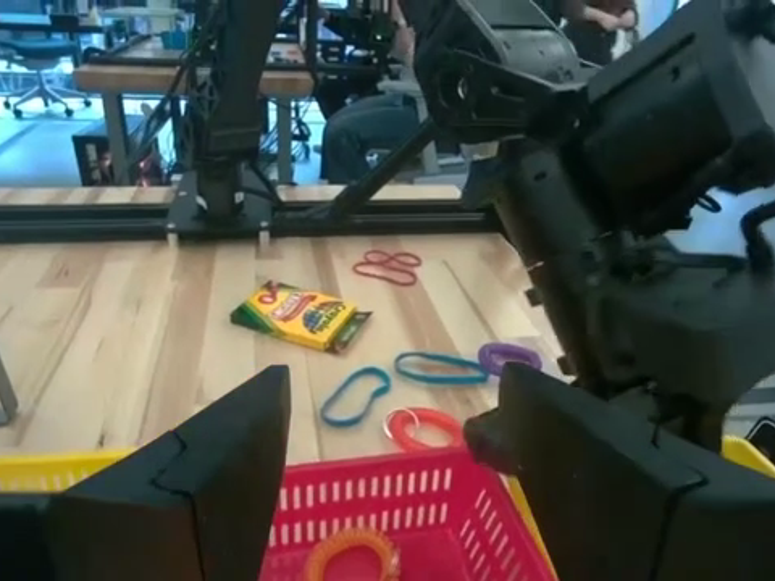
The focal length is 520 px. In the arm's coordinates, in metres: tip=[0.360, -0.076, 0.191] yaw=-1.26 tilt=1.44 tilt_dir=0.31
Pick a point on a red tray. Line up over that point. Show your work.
Red tray: at (427, 497)
Going straight down, the gripper lands: below the image
Offset right in the image ~ 0.037 m
Offset up in the image ~ 0.119 m
Image right, in the arm's axes = (cos(yaw), sin(yaw)) = (cos(-1.26), sin(-1.26)) = (0.306, -0.952)
Image up, in the arm's axes = (-sin(yaw), cos(yaw)) = (0.952, 0.306)
Move = offset right * image right + offset up * image up = 0.037 * (0.306, -0.952) + 0.119 * (0.952, 0.306) = (0.125, 0.001) m
Target = tip + move = (0.360, -0.076) + (0.125, 0.001) = (0.485, -0.075) m
Length of the move = sqrt(0.125**2 + 0.001**2) = 0.125 m
Lined up before moving (within 0.02 m)? 0.125 >= 0.02, so no
